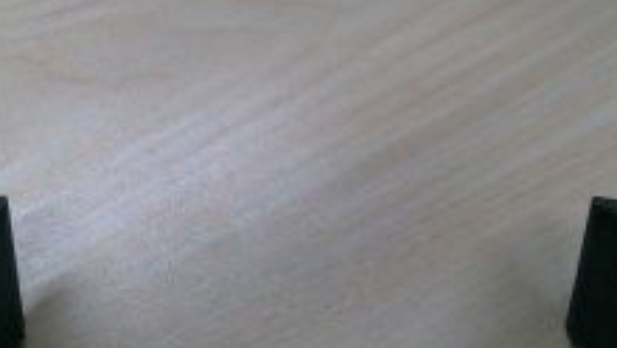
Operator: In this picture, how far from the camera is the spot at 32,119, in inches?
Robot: About 4.9 inches.
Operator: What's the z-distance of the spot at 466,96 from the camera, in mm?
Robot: It's about 139 millimeters away.
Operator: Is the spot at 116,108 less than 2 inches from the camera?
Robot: No
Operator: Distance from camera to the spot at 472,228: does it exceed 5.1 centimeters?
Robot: Yes
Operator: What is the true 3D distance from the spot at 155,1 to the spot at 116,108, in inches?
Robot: I'd say 1.3 inches.
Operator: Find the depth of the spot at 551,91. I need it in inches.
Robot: It's about 5.6 inches away.
